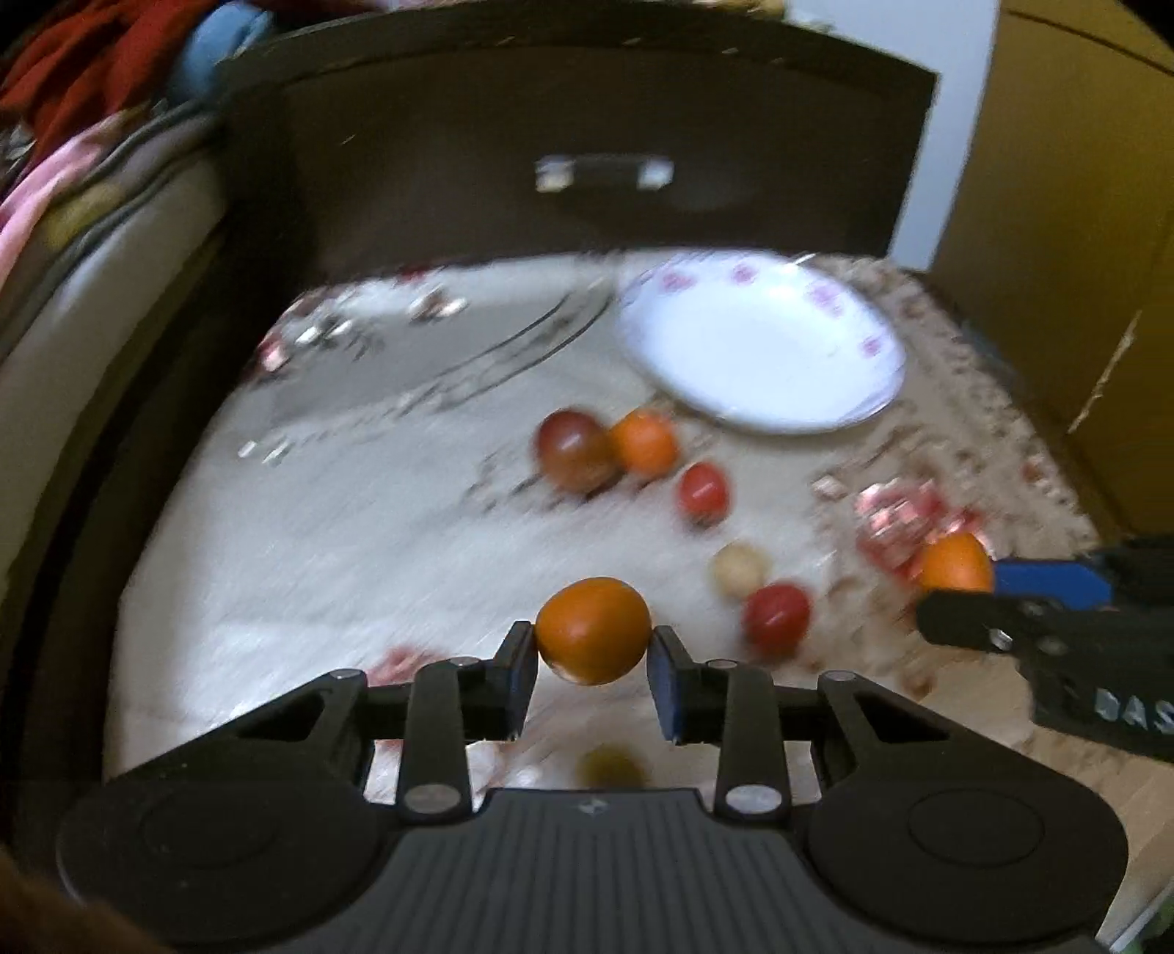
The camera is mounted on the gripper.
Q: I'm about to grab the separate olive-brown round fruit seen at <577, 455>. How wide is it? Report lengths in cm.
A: about 3.6 cm
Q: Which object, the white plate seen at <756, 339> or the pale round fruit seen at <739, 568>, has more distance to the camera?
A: the white plate
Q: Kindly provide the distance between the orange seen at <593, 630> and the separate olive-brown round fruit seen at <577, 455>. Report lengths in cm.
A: about 12.8 cm
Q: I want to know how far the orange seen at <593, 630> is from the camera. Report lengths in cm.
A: about 13.8 cm
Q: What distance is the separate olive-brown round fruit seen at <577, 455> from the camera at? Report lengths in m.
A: about 0.253 m
